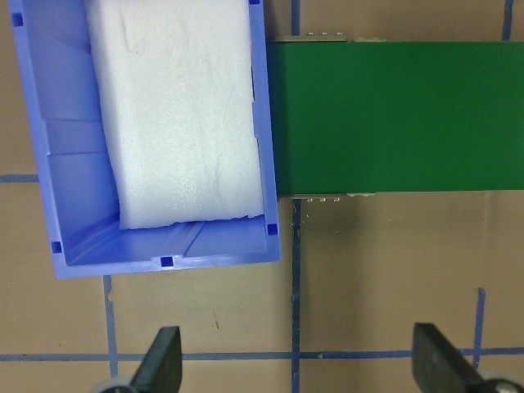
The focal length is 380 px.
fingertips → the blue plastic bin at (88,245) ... 276 mm
